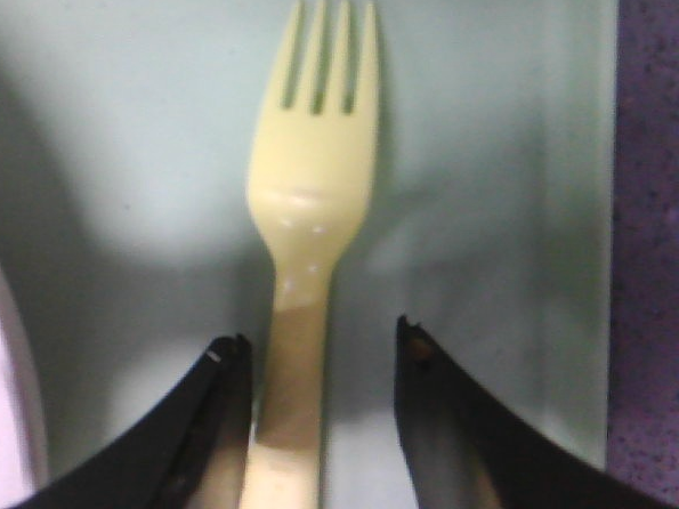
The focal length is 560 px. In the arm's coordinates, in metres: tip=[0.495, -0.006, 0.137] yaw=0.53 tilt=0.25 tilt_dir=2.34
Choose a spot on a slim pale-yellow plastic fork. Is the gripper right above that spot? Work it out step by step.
Slim pale-yellow plastic fork: at (312, 248)
Going straight down, the gripper lands at: (326, 365)
Gap right in the image ≈ -0.002 m
Gap up in the image ≈ 0.026 m
Image right, in the arm's axes = (cos(yaw), sin(yaw)) = (cos(0.53), sin(0.53)) = (0.863, 0.506)
Image up, in the arm's axes = (-sin(yaw), cos(yaw)) = (-0.506, 0.863)
Move = gap right * image right + gap up * image up = -0.002 * (0.863, 0.506) + 0.026 * (-0.506, 0.863) = (-0.015, 0.021) m
New position = tip + move = (0.495, -0.006) + (-0.015, 0.021) = (0.480, 0.015) m
Distance to move = sqrt((-0.015)^2 + 0.021^2) = 0.026 m
Lined up (within 0.02 m)? 0.026 >= 0.02, so no
